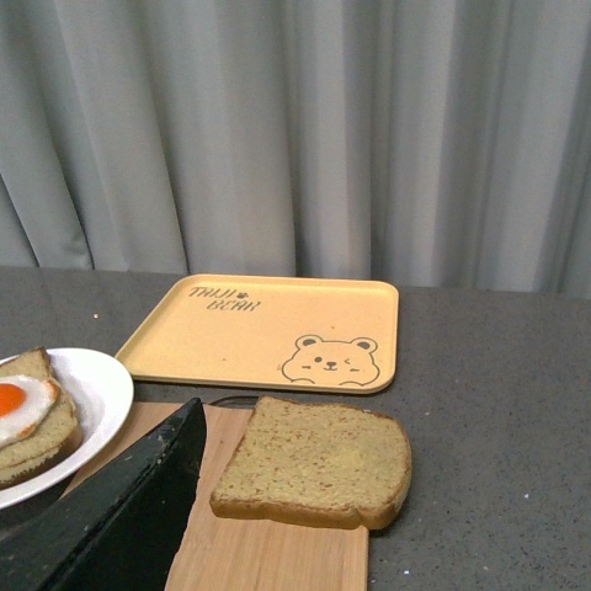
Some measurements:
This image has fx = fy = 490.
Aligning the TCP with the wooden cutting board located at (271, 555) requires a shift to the left.
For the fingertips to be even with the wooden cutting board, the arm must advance 5 inches.
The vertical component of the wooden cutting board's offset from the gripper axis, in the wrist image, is 10 inches down.
